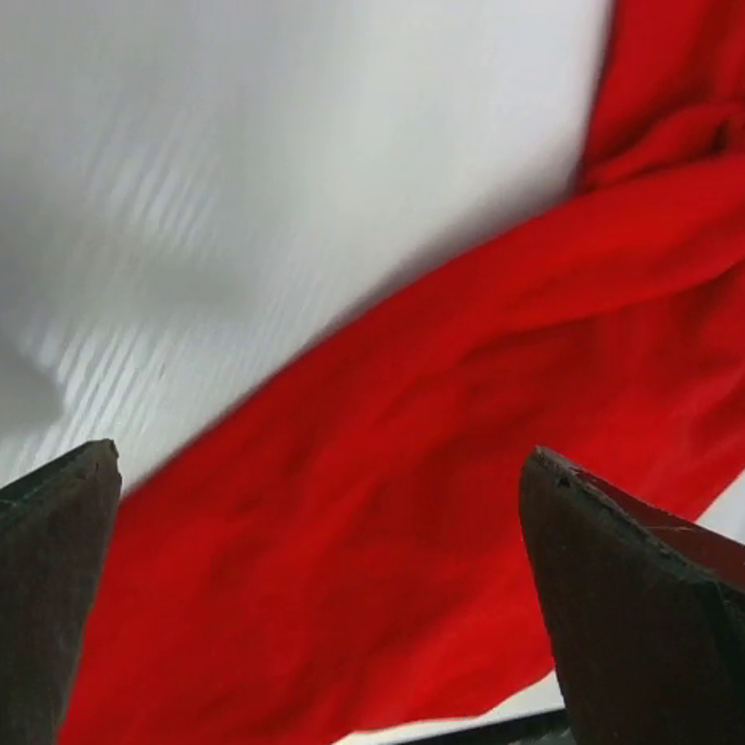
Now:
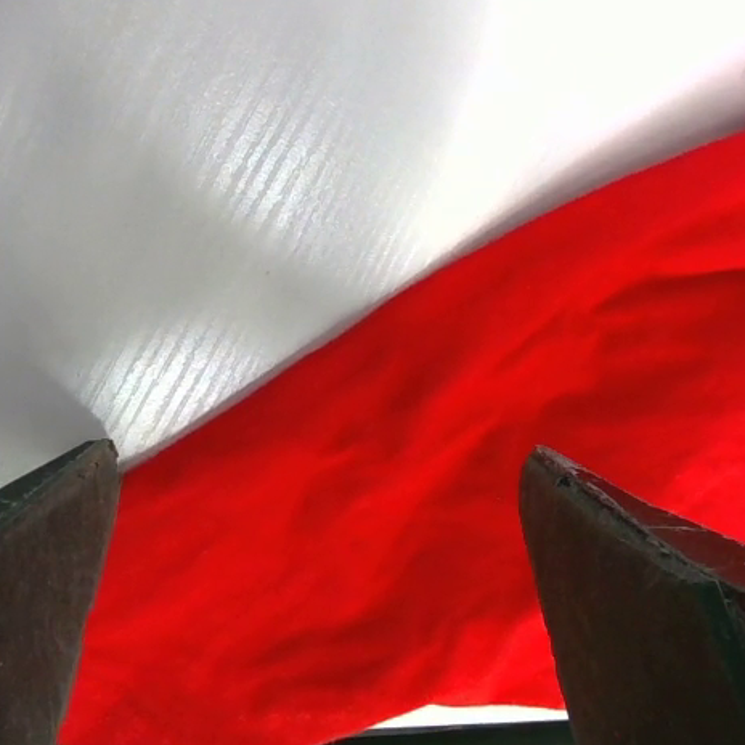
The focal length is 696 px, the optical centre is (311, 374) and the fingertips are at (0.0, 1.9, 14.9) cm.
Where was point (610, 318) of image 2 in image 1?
[468, 372]
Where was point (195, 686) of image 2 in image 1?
out of view
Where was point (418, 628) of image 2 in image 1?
[331, 668]
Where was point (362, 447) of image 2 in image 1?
[262, 509]
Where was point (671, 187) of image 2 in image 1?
[502, 261]
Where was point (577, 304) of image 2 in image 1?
[439, 363]
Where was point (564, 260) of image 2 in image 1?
[420, 330]
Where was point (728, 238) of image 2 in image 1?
[555, 298]
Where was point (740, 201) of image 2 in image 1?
[561, 267]
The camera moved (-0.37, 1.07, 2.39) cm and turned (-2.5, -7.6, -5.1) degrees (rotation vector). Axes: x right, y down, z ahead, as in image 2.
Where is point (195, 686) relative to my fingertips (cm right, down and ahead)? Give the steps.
Match in image 1: out of view, so can't triangulate
Depth: about 19.5 cm
Right of the camera = (x - centre x) * depth / focal length = (195 - 311) * 19.5 / 696 = -3.2 cm
Down from the camera = (y - centre y) * depth / focal length = (686 - 374) * 19.5 / 696 = 8.7 cm
From the fingertips = (right, down, depth) - fingertips = (-3.2, 8.7, 19.5) - (0.0, 1.9, 14.9) = (-3.2, 6.8, 4.6) cm
Is that point where the fingertips would close? no
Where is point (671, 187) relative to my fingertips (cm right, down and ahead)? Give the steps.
Match in image 1: (502, 261)
Lens distortion: small
Corrected for the turn = (502, 261) rotated by (2.5, 7.6, 5.1) degrees = (619, 246)
Shift in y = 246 - 187 = 59 px
Pixels from centre = 246 - 374 = -128 px
Depth = (focal length * move down - pixels from centre * move ahead) / shift = (696 * 1.07 - (-128) * 2.39) / 59 = (744.72 - (-305.92)) / 59 = 1050.64 / 59 = 17.8 cm
Right of the camera = (x - centre x) * depth / focal length = (671 - 311) * 17.8 / 696 = 9.2 cm
Down from the camera = (y - centre y) * depth / focal length = (187 - 374) * 17.8 / 696 = -4.8 cm
From the fingertips = (right, down, depth) - fingertips = (9.2, -4.8, 17.8) - (0.0, 1.9, 14.9) = (9.2, -6.7, 2.9) cm
Is that point where the fingertips would close? no
